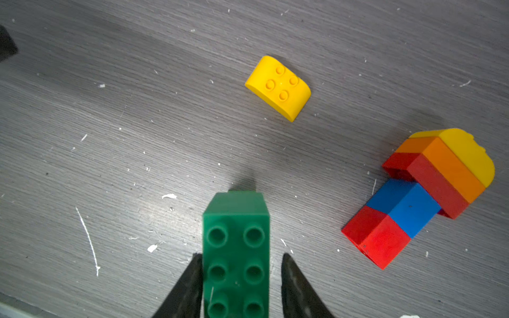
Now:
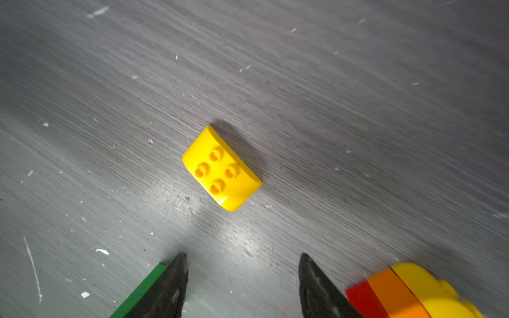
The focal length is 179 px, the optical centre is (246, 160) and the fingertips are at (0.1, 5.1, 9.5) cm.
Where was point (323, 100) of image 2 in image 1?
[343, 27]
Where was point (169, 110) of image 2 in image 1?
[225, 53]
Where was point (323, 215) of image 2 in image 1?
[356, 111]
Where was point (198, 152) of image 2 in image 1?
[263, 72]
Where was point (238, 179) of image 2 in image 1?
[299, 85]
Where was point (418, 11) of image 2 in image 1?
out of view
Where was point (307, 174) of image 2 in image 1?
[340, 83]
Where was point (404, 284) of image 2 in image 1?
[422, 138]
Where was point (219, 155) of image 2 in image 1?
[282, 69]
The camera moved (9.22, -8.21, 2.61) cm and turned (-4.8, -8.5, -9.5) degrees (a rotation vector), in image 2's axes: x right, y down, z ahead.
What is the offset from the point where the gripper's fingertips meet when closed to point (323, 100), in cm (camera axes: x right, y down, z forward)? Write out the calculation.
Same point in image 1: (343, 27)
Lens distortion: small
Corrected for the turn = (343, 27) rotated by (4.8, 8.5, 9.5) degrees = (417, 9)
Parallax in x = 417 − 323 = 94 px
Pixels from centre = 417 − 246 = 171 px
Depth = (focal length × move right − pixels from centre × move ahead) / parallax = (179 × 9.22 − 171 × 2.61) / 94 = (1650.38 − 446.31) / 94 = 1204.07 / 94 = 12.8 cm
Right of the camera ≈ 5.6 cm
Down from the camera ≈ -4.0 cm
Offset = (right, down, depth) − fingertips = (5.6, -4.0, 12.8) − (0.1, 5.1, 9.5) = (5.5, -9.1, 3.3) cm
If I closed now, would that point be between the fingertips? no
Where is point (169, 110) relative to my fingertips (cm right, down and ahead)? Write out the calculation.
Same point in image 1: (225, 53)
Lens distortion: small
Corrected for the turn = (225, 53) rotated by (4.8, 8.5, 9.5) degrees = (271, 32)
Parallax in x = 271 − 169 = 102 px
Pixels from centre = 271 − 246 = 25 px
Depth = (focal length × move right − pixels from centre × move ahead) / parallax = (179 × 9.22 − 25 × 2.61) / 102 = (1650.38 − 65.25) / 102 = 1585.13 / 102 = 15.5 cm
Right of the camera ≈ -6.7 cm
Down from the camera ≈ -4.0 cm
Offset = (right, down, depth) − fingertips = (-6.7, -4.0, 15.5) − (0.1, 5.1, 9.5) = (-6.8, -9.1, 6.0) cm
If I closed now, would that point be between the fingertips? no
